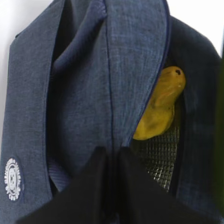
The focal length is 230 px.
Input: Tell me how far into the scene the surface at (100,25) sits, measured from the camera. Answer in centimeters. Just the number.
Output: 11.8
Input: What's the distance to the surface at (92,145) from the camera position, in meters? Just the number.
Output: 0.122
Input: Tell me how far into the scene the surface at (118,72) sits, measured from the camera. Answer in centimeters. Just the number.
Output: 11.3
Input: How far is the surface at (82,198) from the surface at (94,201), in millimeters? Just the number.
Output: 4
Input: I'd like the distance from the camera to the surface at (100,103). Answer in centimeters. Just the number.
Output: 11.7
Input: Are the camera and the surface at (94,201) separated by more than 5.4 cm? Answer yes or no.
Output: Yes
